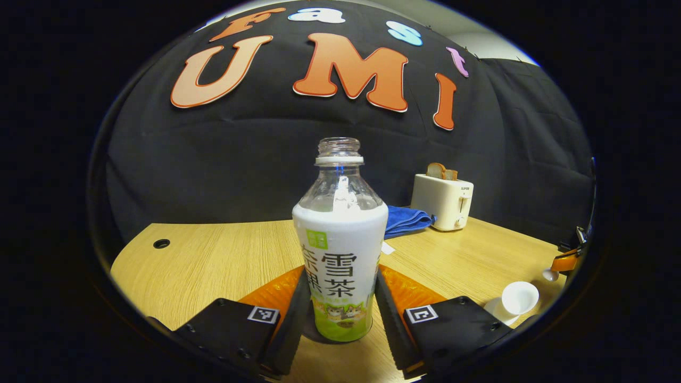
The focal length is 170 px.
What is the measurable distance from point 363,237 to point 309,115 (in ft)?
1.417

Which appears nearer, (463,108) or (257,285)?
(257,285)

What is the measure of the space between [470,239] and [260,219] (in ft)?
2.092

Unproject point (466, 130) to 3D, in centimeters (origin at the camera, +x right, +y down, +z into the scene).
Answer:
(64.3, -37.6, 64.0)

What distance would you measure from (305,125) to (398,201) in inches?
17.09

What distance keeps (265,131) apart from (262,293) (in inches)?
16.66

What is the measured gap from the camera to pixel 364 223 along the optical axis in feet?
0.285

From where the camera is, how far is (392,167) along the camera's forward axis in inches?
21.74

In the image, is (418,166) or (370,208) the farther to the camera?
(418,166)

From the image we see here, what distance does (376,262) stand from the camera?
0.105 metres

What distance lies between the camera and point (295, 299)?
87 millimetres

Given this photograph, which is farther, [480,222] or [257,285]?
[480,222]

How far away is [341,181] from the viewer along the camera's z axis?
10.0 cm

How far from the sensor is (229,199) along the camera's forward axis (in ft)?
1.326

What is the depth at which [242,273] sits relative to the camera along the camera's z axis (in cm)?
23.9

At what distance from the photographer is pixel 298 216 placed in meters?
0.093

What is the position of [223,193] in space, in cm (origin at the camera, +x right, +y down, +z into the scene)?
(-32.7, -0.5, 39.2)

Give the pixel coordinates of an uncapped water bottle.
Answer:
(341,249)
